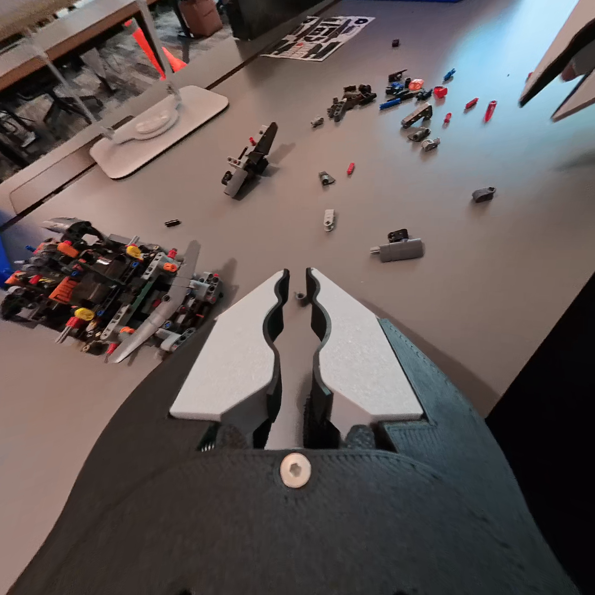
What's the camera-distance offset of the printed sheet at 317,36 beyond the spot at pixel 252,247? Reply in plain English.
Around 20.8 cm deeper.
What's the camera-distance offset of the smaller black-and-grey sub-assembly at 250,160 beyond the tabletop at 451,322? Reply in plain English.
Around 11.2 cm deeper.
What's the camera-distance offset of the part-built lego car at 106,296 beyond the spot at pixel 249,418? Reply in plain English.
Around 14.1 cm deeper.
What's the camera-distance offset of the spot at pixel 218,99 beyond the spot at pixel 421,192? Reply in plain English.
Around 18.4 cm deeper.
What's the camera-distance offset of the spot at pixel 549,131 beyond the spot at pixel 176,589? Reply in plain English.
Around 19.4 cm deeper.
I'd like the distance from the camera to the spot at pixel 66,407. Reply in plain English.
Roughly 20.9 cm.
